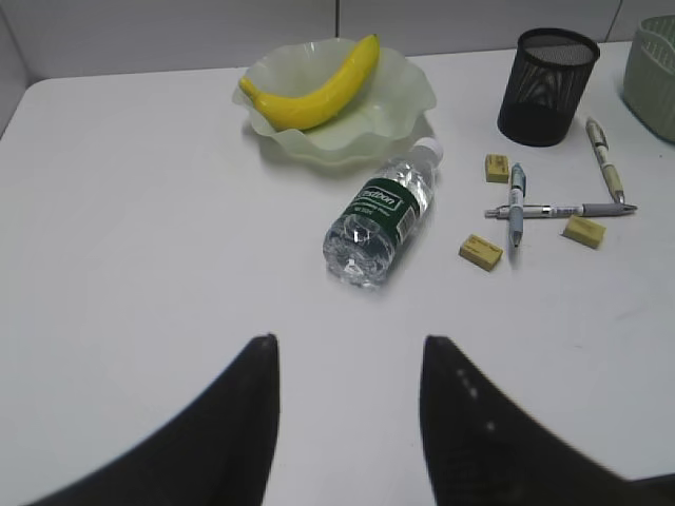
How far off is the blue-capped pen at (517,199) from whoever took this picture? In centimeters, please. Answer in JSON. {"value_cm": 49.2}
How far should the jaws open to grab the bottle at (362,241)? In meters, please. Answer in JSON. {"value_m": 0.056}
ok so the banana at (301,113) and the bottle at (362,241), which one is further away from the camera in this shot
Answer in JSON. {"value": "banana"}
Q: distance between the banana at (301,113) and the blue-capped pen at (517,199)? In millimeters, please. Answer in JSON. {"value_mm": 248}
